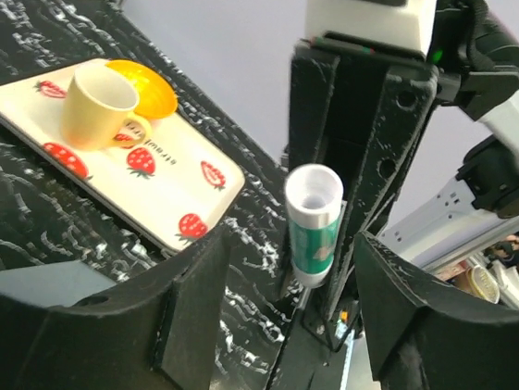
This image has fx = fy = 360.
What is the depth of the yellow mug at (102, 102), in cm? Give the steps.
Actual size ≈ 11.4 cm
Edge pixels: (98, 64), (108, 146)
Size in pixels = √((108 − 98)² + (146 − 64)²) = 83 px
Distance from the camera = focal length × actual size / size in pixels = 360 × 11.4 / 83 = 49.4 cm
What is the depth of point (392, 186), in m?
0.197
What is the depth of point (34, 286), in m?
0.369
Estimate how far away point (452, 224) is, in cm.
49.9
